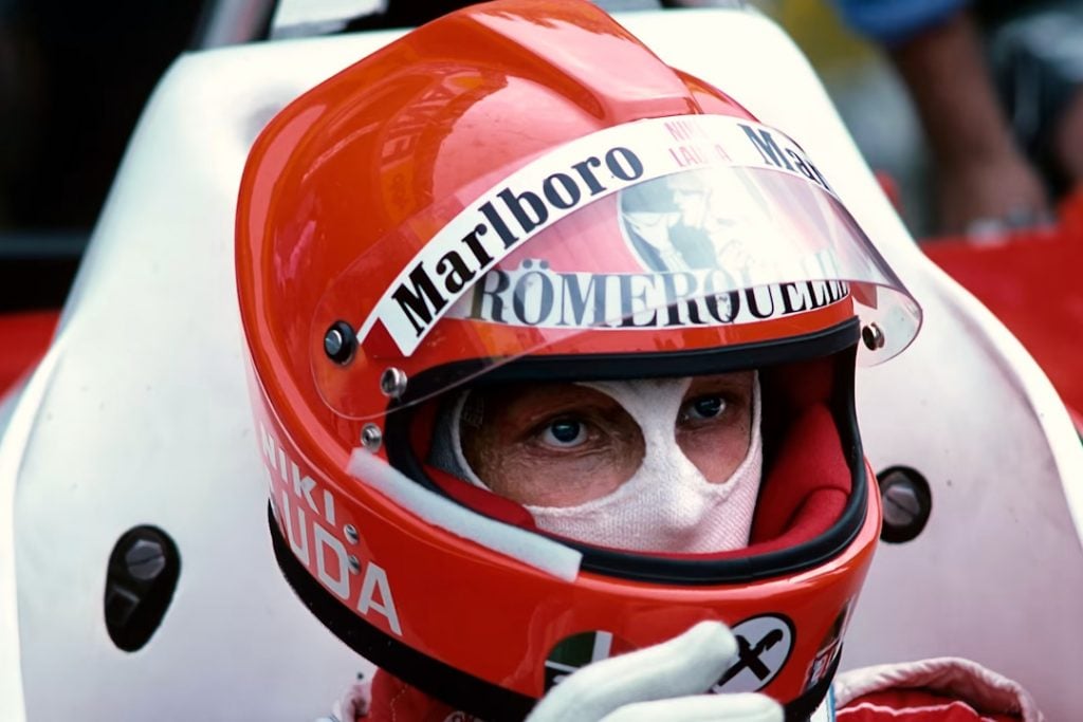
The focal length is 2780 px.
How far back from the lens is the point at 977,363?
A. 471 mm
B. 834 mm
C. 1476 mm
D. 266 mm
C. 1476 mm
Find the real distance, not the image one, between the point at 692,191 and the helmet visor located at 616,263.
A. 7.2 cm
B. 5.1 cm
B. 5.1 cm
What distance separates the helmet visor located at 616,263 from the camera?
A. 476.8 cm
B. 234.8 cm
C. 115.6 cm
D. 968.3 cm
C. 115.6 cm
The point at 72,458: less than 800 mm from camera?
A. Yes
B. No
B. No
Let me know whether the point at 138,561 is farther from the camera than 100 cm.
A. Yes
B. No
A. Yes
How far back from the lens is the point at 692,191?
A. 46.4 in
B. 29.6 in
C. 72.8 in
A. 46.4 in
